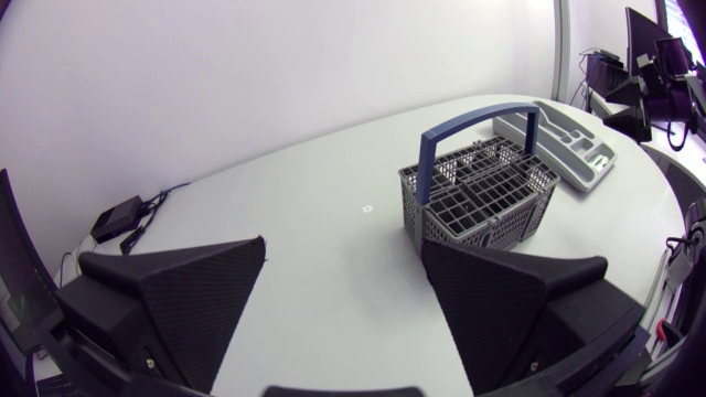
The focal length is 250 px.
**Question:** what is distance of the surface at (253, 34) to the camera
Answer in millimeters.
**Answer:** 562

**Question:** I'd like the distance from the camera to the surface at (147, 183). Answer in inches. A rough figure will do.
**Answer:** 26

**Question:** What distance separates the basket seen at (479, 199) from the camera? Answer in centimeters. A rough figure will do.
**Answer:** 28

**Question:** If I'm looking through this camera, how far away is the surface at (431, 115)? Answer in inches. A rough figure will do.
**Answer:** 30

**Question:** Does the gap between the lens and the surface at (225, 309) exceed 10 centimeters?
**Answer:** No

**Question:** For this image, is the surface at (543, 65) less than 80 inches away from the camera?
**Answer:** Yes

